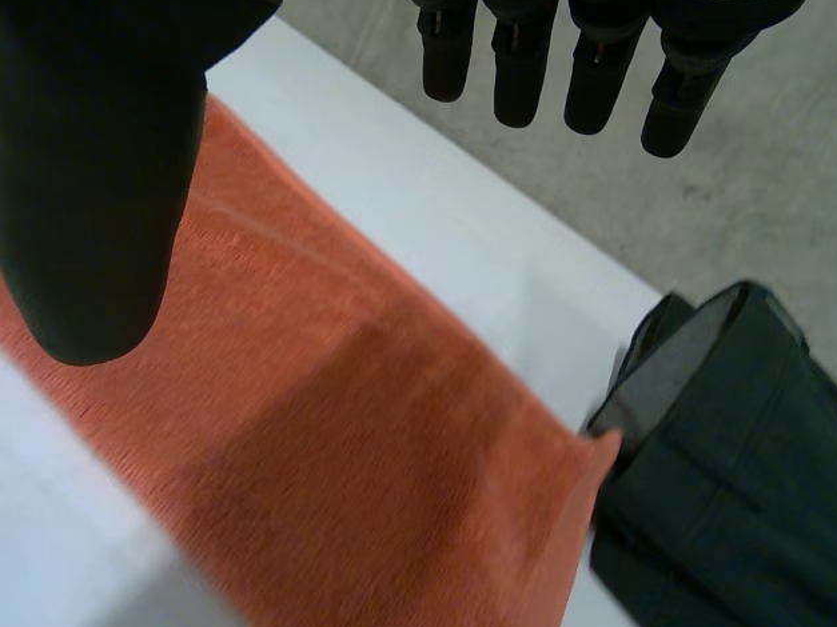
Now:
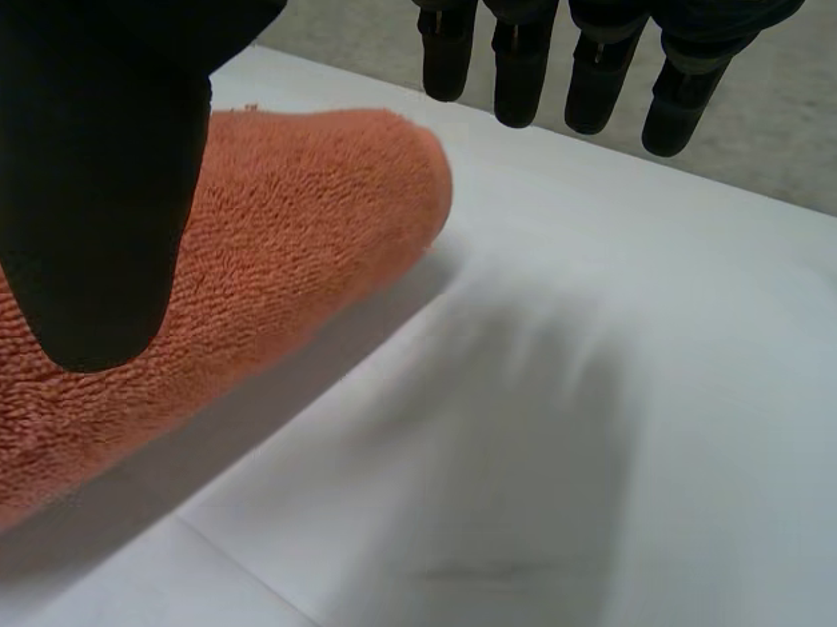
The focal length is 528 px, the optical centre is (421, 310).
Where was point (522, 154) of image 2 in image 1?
[349, 112]
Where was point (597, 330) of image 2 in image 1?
hidden
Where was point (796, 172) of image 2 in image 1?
[565, 194]
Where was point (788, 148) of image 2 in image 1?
[564, 173]
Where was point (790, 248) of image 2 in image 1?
[526, 249]
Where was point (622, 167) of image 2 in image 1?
[435, 149]
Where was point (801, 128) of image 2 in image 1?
[575, 160]
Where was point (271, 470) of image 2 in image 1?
out of view
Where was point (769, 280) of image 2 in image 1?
[491, 267]
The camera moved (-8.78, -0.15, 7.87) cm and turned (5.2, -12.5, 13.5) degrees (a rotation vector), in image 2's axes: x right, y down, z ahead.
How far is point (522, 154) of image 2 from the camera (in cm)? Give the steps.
Match in image 1: (349, 112)
Lens distortion: small
Without the rotation = (349, 112) rotated by (-5.2, 12.5, -13.5) degrees = (427, 175)
Parallax in x = 427 − 522 = -95 px
Pixels from centre = 427 − 421 = 6 px
Depth = (focal length × move right − pixels from centre × move ahead) ÷ parallax = (528 × (-8.78) − 6 × 7.87) ÷ (-95) = (-4635.84 − 47.22) ÷ (-95) = -4683.06 ÷ (-95) = 49.3 cm
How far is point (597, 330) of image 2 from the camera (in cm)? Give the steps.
Match in image 1: hidden, so can't triangulate
Depth ≈ 30.8 cm
